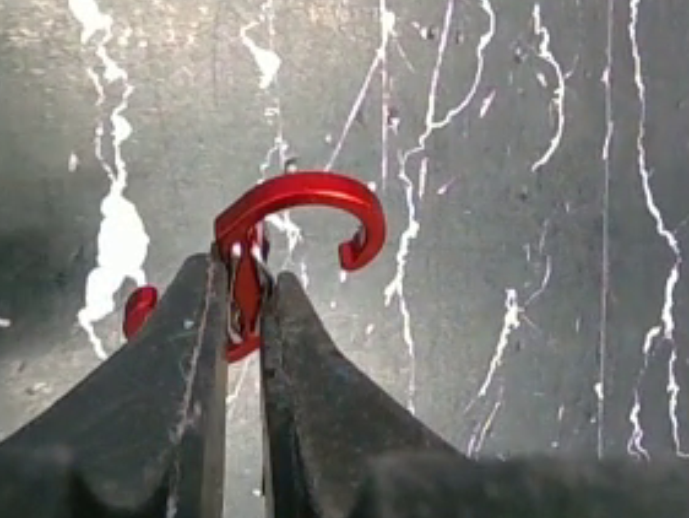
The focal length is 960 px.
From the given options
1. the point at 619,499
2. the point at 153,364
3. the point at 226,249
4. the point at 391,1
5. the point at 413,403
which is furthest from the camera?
the point at 413,403

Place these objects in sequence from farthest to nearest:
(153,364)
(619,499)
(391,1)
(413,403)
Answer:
1. (413,403)
2. (391,1)
3. (153,364)
4. (619,499)

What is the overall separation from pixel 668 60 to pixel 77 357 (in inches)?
6.49

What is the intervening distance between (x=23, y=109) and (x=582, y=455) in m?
0.167

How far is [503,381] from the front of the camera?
9.79 inches

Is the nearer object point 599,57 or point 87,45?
point 87,45

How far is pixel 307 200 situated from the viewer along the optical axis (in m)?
0.128

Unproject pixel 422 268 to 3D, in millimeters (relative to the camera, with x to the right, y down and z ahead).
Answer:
(18, 2, 234)

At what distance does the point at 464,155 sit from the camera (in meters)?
0.233

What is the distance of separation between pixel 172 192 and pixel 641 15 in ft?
0.421

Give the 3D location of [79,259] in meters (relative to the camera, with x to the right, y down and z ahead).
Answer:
(-0.056, 0.000, 0.200)

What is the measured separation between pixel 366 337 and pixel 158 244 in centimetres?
5.6

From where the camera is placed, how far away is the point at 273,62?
0.687 feet

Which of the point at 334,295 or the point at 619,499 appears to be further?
the point at 334,295

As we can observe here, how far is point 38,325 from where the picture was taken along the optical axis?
0.654 ft

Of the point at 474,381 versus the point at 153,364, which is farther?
the point at 474,381

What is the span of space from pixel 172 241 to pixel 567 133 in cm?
10.3

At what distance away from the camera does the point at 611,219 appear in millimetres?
253

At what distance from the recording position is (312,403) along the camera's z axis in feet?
0.298

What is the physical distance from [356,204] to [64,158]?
8.8cm

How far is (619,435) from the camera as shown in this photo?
266mm

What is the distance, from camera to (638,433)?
0.269 metres

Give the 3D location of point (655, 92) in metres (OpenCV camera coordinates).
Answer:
(0.080, -0.043, 0.252)
